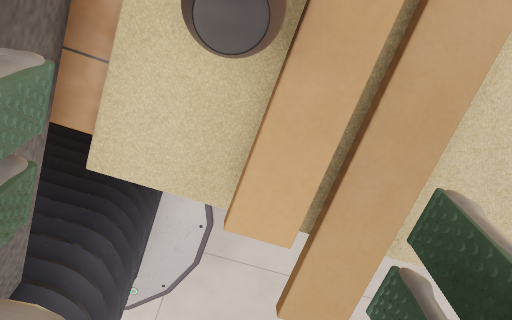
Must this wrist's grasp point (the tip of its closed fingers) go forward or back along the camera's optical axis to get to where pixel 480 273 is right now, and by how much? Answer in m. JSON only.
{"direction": "back", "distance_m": 0.026}

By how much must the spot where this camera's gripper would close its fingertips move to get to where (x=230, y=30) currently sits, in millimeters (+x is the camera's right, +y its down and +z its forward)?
(-3, -66, 44)

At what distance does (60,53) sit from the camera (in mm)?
354

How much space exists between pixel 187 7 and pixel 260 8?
6.9 centimetres

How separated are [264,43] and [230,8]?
6.7 centimetres

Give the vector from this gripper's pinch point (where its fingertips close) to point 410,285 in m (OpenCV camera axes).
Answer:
(0.054, 0.025, 0.002)

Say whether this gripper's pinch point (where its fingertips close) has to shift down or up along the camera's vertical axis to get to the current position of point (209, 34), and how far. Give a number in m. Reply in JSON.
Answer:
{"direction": "up", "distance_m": 0.064}

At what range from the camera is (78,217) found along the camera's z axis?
1.963ft

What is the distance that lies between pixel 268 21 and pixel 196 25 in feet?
0.095

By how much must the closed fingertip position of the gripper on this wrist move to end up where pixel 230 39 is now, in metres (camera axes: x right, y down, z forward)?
(-0.003, -0.062, 0.046)

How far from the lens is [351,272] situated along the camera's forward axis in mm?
400

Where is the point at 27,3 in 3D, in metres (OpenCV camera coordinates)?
(-0.145, -0.099, 0.270)

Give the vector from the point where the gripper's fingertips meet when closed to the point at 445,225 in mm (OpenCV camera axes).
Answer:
(60, 5, -10)

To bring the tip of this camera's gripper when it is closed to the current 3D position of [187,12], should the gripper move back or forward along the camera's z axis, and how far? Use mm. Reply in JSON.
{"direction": "forward", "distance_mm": 97}

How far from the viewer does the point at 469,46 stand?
321 mm

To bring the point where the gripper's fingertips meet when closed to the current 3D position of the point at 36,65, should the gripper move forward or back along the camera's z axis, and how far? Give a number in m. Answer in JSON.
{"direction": "back", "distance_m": 0.026}

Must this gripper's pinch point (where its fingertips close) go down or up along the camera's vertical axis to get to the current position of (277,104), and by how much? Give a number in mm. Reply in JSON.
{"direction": "up", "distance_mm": 53}

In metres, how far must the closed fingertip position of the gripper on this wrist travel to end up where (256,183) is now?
0.204

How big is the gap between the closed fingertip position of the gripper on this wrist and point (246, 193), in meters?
0.208

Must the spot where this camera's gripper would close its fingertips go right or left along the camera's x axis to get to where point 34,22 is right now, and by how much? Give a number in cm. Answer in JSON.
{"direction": "left", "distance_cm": 14.3}
